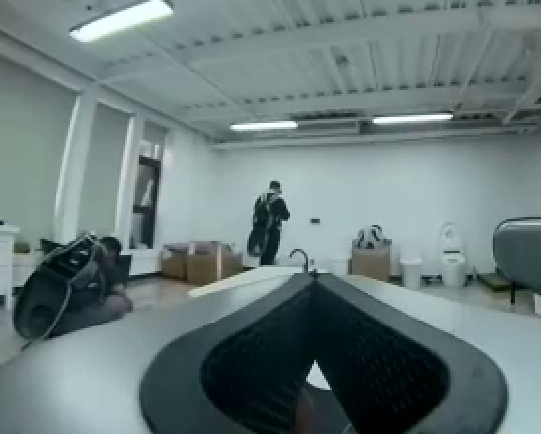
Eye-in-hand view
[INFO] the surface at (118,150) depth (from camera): 438cm
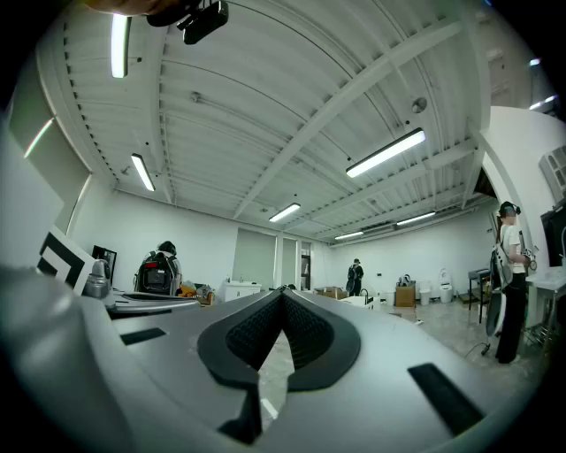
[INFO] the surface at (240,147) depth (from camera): 182cm
